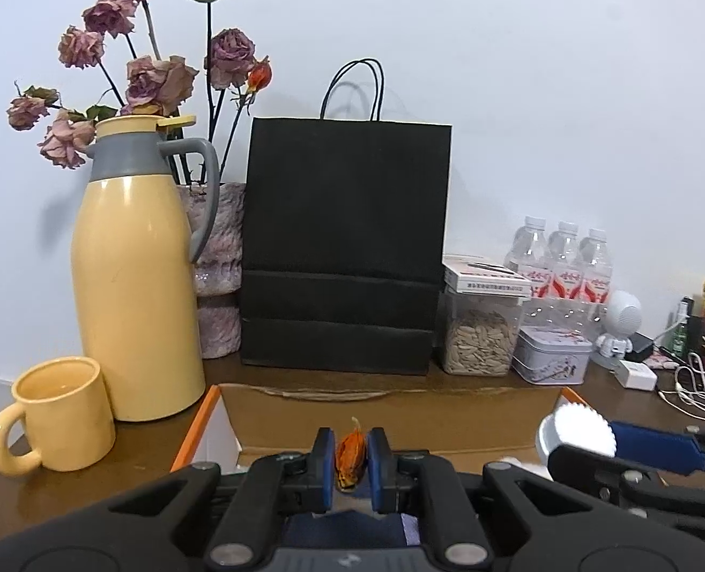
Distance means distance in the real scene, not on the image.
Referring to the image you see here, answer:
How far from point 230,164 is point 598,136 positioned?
0.60 meters

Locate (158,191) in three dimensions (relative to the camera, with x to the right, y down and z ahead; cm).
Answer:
(-18.8, -9.8, 35.3)

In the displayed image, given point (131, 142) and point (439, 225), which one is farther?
point (439, 225)

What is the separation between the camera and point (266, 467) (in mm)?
89

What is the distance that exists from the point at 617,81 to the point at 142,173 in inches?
29.26

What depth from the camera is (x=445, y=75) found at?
21.27 inches

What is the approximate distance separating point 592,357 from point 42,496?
78.6 cm

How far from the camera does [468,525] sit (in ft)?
0.20

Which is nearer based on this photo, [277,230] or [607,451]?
[607,451]

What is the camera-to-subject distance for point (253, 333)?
512 mm

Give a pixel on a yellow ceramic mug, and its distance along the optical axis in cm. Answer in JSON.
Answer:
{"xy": [54, 417], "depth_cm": 24.9}

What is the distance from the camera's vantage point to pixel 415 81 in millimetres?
544

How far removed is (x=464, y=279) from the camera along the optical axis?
441 mm

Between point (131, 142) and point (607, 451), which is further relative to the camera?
point (131, 142)

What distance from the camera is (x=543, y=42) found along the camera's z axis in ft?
1.70

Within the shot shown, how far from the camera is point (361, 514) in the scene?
0.634 feet

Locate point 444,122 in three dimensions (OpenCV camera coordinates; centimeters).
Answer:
(13.7, -25.1, 55.7)

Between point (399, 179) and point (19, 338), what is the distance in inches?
32.33
